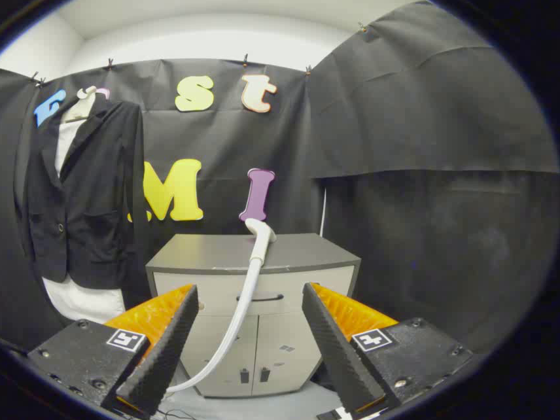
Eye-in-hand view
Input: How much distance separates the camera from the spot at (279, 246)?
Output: 0.620 m
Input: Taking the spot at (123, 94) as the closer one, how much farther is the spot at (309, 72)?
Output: 0.249 m
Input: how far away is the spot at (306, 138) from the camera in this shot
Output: 1.012 m
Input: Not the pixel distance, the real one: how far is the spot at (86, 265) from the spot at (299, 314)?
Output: 0.595 m
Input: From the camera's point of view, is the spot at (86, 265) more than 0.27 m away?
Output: yes
